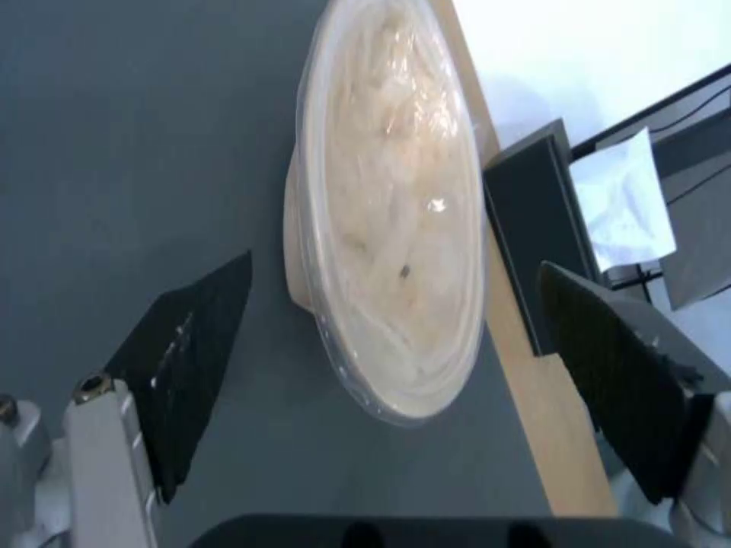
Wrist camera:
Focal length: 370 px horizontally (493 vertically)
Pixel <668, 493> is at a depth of 79 millimeters.
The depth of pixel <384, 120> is 255 millimeters.
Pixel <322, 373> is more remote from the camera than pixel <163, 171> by 43 millimeters.
